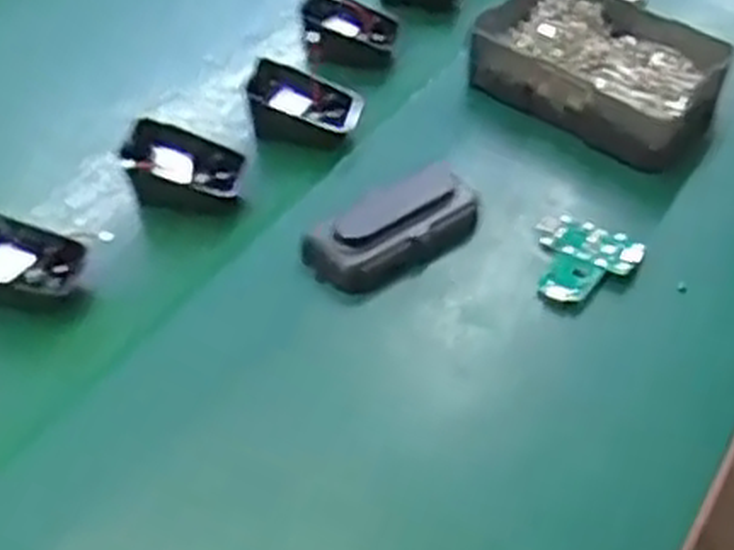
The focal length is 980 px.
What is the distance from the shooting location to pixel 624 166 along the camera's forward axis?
0.646 meters

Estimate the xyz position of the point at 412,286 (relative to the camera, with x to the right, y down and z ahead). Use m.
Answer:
(0.030, 0.008, 0.575)

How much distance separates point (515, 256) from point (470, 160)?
0.298 feet

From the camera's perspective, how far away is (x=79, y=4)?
955 millimetres

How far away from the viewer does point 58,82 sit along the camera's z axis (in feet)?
3.193

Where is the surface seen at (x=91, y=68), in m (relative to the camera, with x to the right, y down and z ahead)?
(-0.244, -0.187, 0.982)

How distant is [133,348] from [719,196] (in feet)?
1.244

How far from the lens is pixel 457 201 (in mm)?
594

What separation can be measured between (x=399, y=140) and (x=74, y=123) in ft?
1.421

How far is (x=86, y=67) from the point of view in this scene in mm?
977

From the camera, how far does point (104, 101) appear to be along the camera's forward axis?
3.268ft

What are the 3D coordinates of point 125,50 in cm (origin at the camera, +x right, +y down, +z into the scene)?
(-21.4, -20.5, 98.2)

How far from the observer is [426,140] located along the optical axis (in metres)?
0.668

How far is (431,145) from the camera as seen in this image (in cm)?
66.3

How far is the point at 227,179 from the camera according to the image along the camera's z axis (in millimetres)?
637
